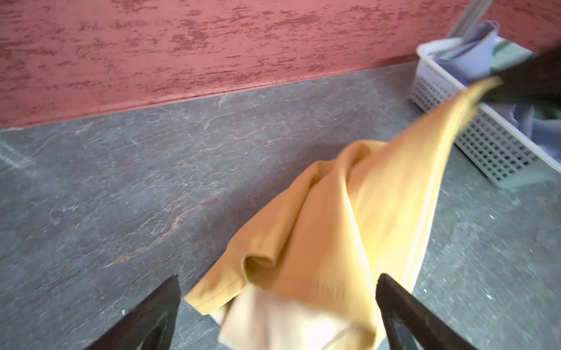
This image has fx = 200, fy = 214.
Determine the axial distance between the fingertips and the cloth at column 343, row 229.
Approx. 0.071 meters.
Need to know: does aligning with the cloth at column 343, row 229 require a leftward move of the jaws? True or false?
False.
